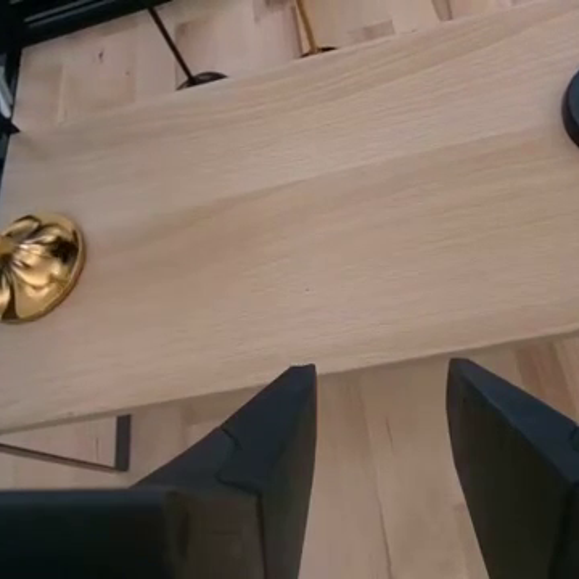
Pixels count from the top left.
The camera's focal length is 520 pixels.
Which way is the brass holder at <28, 267> from the gripper, left or right?
left
What is the depth value of the brass holder at <28, 267> (inches)?
about 10.9 inches
